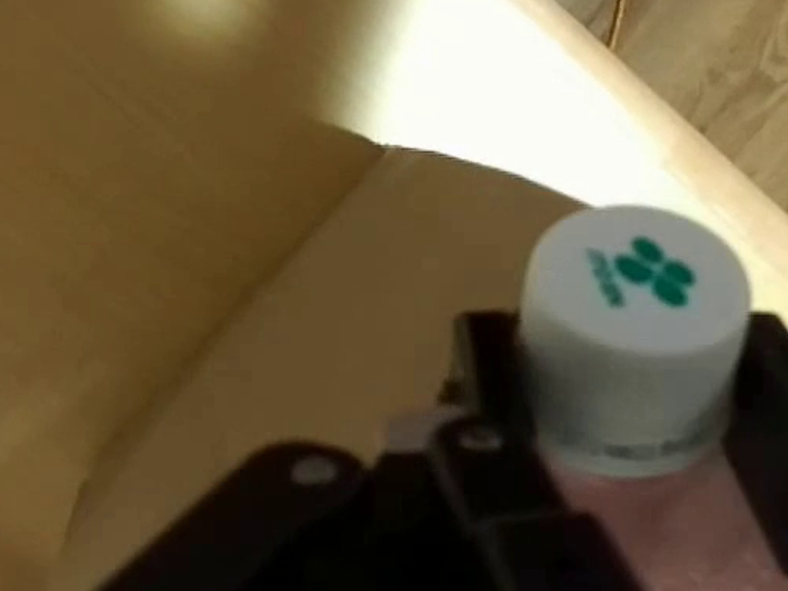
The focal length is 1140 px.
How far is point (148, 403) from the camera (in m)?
0.526
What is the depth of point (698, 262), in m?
0.152
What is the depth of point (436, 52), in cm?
51.6
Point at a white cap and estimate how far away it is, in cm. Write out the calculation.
Position in the image: (633, 307)
Opposite edges: (603, 473), (653, 209)
Span in pixels = √((653 − 603)² + (473 − 209)²) = 269 px
Actual span ≈ 3.6 cm
Depth = focal length × actual span ÷ span in pixels = 1140 × 3.6 ÷ 269 = 15.3 cm
